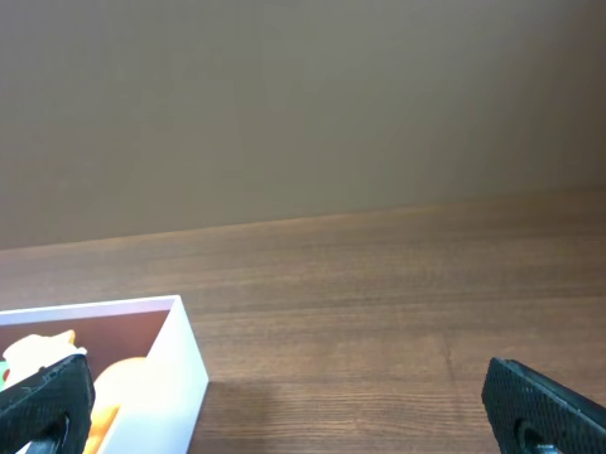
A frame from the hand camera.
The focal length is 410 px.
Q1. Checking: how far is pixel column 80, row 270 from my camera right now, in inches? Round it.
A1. 23

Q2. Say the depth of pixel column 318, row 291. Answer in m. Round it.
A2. 0.46

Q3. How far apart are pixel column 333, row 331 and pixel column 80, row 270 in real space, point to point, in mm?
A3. 410

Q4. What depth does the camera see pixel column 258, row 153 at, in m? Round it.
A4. 0.60

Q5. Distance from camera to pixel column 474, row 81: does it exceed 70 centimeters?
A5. No.

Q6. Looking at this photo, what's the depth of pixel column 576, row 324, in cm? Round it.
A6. 36

